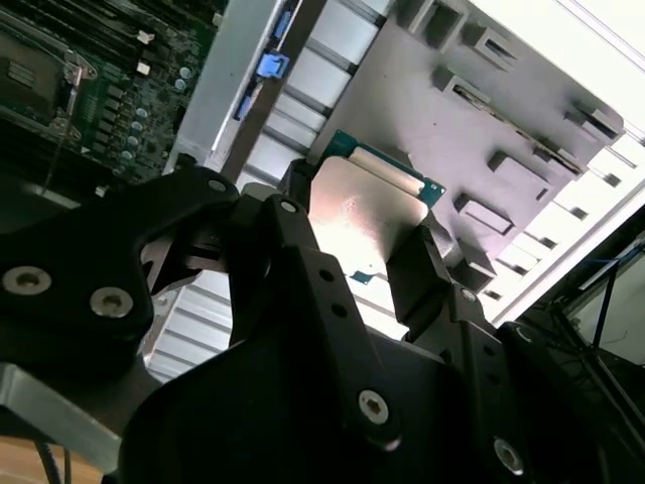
distance camera the point at 473,163 -> 0.351 m
distance camera the cpu at pixel 375,197 -> 0.145 m
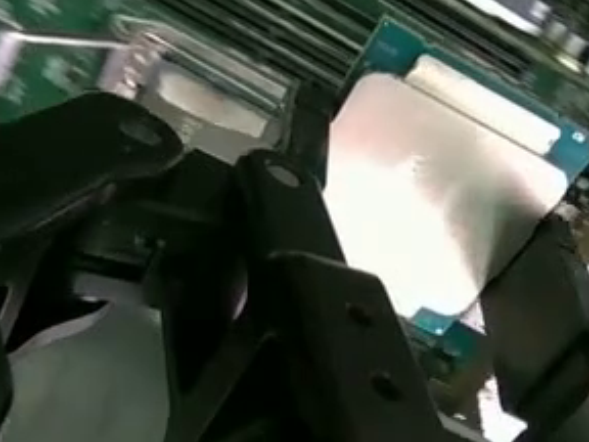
distance camera the cpu at pixel 438,201 -> 0.146 m
distance camera the point at 512,148 -> 0.145 m
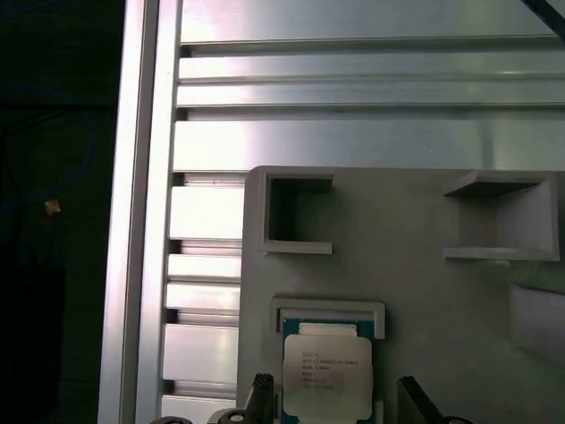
distance camera the grey fixture plate at pixel 416,293 -> 0.184 m
distance camera the cpu at pixel 326,377 -> 0.168 m
